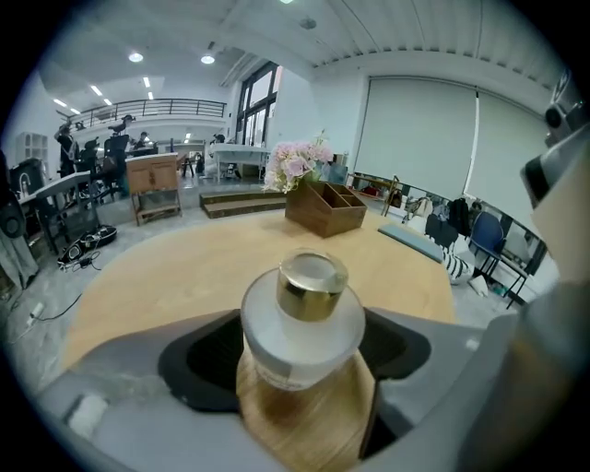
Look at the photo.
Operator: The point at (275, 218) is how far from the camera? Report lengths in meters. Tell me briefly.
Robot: About 0.38 m from the camera.
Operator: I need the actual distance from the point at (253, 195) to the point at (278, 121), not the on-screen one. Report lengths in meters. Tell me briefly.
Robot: Straight line: 2.16 m.
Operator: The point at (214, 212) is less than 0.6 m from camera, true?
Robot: no
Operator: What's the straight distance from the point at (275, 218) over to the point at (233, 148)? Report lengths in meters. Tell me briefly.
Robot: Approximately 2.60 m.
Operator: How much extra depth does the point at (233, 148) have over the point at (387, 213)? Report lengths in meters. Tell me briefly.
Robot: 0.38 m farther.
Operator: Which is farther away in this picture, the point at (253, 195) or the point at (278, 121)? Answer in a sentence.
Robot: The point at (278, 121) is the farther one.
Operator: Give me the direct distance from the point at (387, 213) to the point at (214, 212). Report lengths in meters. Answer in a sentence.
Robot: I get 2.21 m.
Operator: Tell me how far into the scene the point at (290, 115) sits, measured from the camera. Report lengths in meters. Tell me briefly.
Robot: Approximately 2.37 m.
